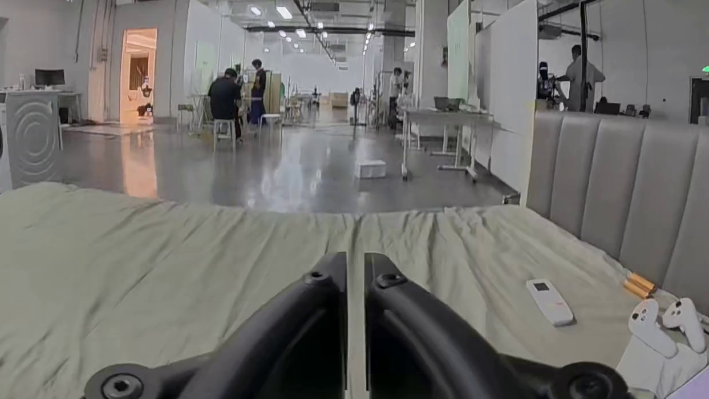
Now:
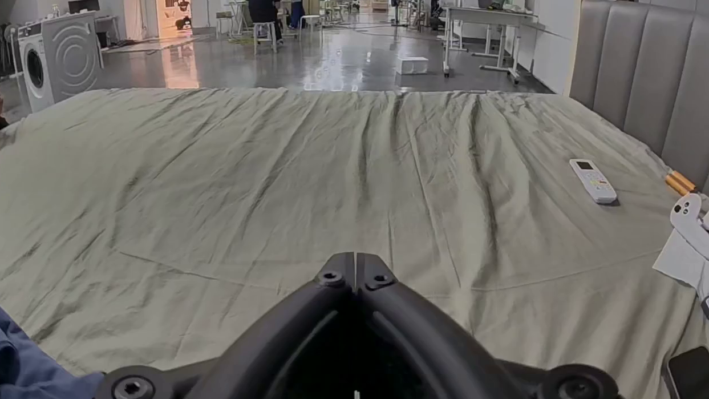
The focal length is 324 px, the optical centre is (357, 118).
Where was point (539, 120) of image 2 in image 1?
[496, 238]
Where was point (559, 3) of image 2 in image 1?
[513, 102]
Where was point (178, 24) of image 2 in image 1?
[139, 110]
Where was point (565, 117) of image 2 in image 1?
[522, 232]
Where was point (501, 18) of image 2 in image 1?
[457, 119]
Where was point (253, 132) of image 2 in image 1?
[212, 262]
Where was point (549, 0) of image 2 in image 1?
[503, 100]
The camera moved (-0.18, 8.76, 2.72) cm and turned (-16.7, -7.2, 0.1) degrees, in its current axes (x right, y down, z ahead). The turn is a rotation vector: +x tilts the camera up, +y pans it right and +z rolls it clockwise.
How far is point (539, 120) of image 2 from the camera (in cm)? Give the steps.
In image 1: (496, 238)
Lens distortion: too large to triangulate
Depth by eye: about 77.9 cm
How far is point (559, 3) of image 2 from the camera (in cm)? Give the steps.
In image 1: (513, 102)
Lens distortion: too large to triangulate
Depth by eye: about 244.7 cm
